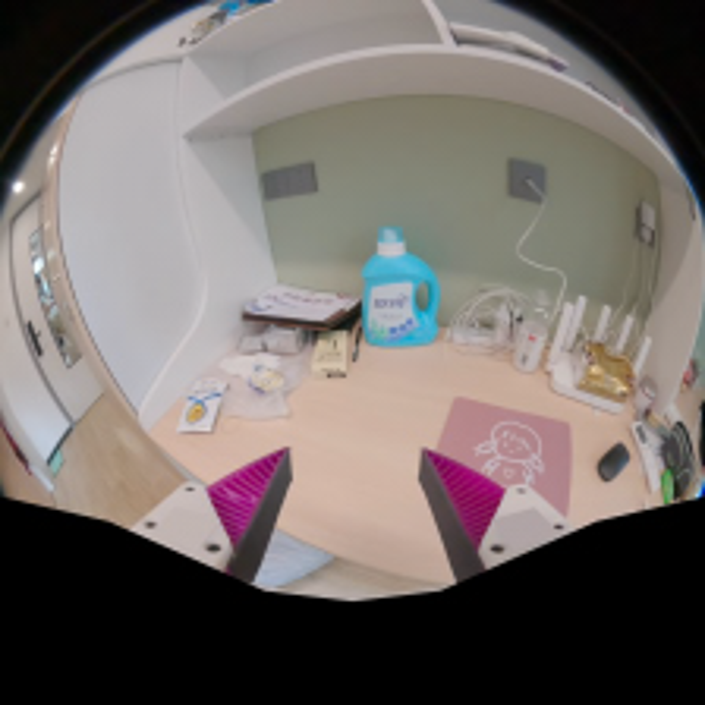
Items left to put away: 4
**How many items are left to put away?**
There are 4 items left to put away.

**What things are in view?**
Desk, blue bottle, router, mouse, pink mat, cables, papers

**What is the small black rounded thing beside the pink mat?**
A computer mouse

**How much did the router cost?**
Can't tell from the photo

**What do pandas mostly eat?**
Bamboo

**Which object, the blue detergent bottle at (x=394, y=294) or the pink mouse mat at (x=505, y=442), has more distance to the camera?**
the blue detergent bottle

